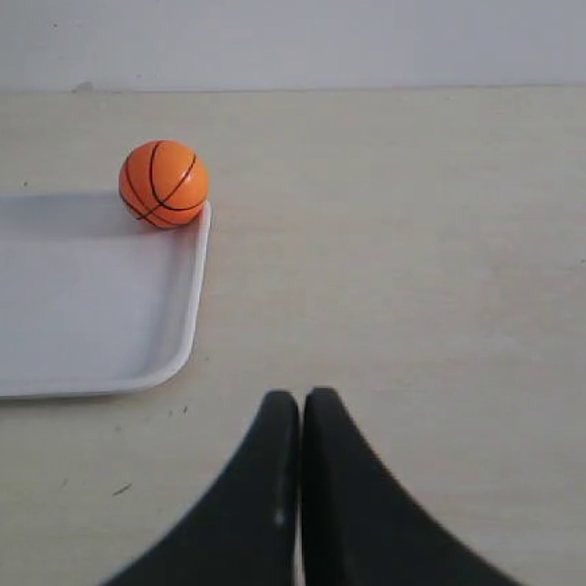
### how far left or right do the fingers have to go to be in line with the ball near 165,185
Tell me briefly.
Approximately 0.085 m left.

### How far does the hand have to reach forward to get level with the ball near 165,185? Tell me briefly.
It's 0.314 m.

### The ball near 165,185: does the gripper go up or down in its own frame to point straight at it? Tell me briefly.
You'd move down.

